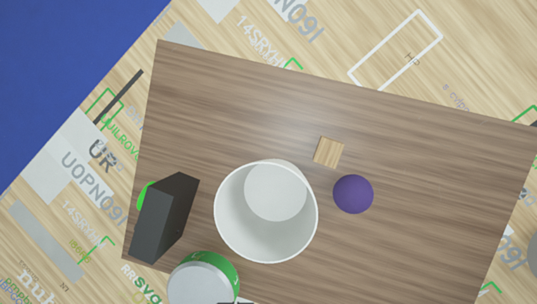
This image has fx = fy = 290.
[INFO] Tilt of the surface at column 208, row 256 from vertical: 0 deg
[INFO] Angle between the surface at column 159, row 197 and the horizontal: 0 deg
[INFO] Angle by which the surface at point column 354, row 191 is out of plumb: 67 deg
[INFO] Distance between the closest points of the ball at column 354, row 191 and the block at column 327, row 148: 1.3 centimeters
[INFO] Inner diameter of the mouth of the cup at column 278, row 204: 9.4 centimeters
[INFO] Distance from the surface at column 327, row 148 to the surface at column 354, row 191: 5.2 centimeters
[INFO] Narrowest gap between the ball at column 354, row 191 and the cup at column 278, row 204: 2.4 centimeters
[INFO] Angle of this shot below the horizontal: 78 deg
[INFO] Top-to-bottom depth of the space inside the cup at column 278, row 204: 7.6 centimeters
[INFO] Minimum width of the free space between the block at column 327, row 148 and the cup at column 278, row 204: 1.7 centimeters
